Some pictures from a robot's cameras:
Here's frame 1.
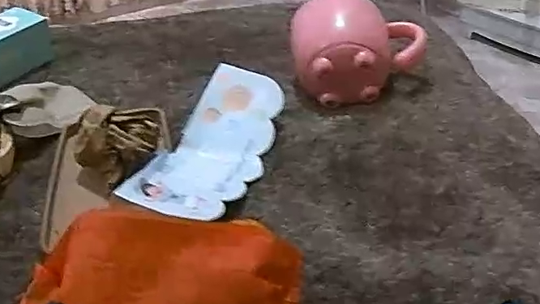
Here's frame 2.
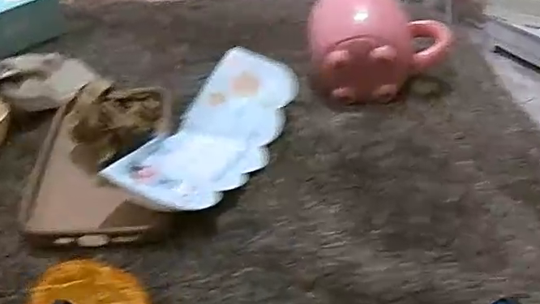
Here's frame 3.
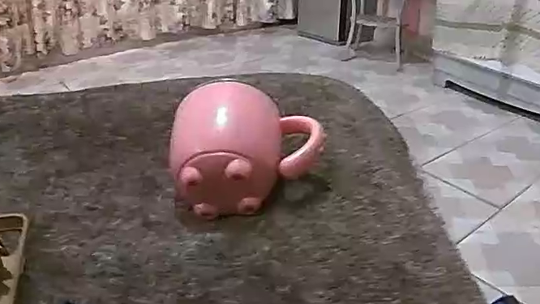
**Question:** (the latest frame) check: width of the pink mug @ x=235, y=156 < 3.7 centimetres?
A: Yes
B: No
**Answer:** B

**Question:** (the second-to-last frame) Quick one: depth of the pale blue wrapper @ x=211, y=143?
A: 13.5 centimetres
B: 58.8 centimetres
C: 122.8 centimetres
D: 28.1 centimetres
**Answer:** D

